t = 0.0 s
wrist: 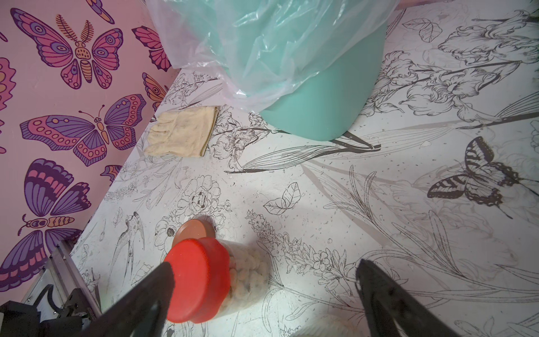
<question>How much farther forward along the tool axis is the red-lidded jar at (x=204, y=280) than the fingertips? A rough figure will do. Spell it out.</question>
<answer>Four centimetres</answer>
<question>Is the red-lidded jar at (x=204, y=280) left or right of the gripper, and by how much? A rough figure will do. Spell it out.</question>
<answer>Left: five centimetres</answer>
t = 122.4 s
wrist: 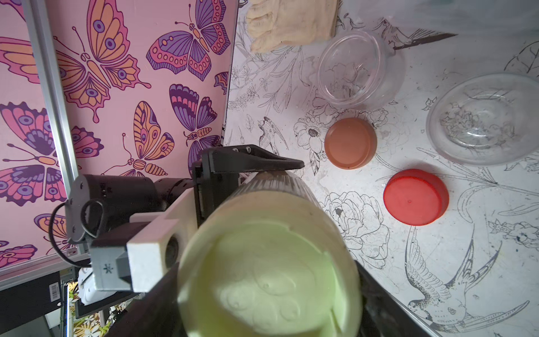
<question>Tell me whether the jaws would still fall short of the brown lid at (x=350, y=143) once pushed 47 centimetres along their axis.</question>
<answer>No</answer>
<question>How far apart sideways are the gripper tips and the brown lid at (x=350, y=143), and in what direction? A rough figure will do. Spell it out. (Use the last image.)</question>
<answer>Right: fourteen centimetres</answer>
